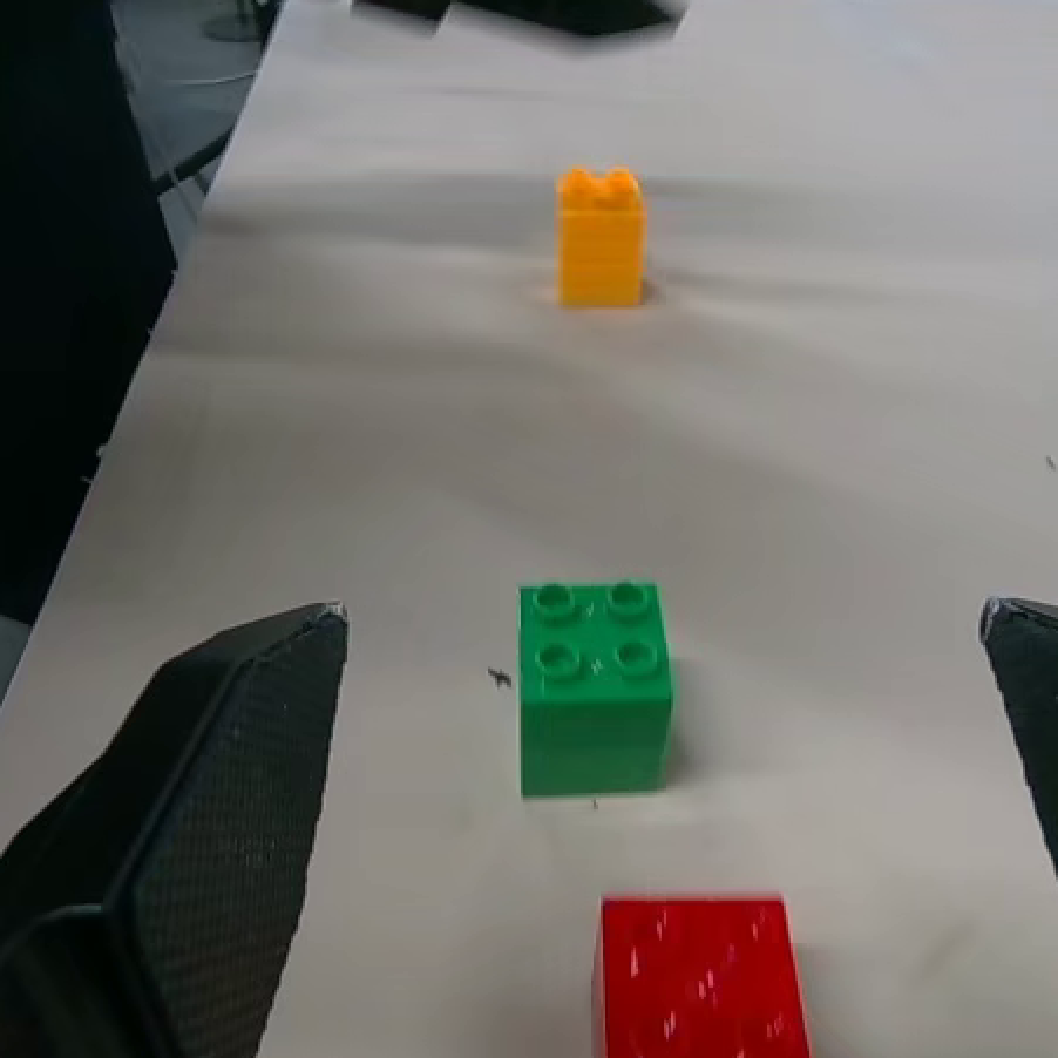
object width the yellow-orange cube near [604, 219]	29 millimeters
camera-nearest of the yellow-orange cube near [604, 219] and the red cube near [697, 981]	the red cube
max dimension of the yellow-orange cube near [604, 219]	44 millimeters
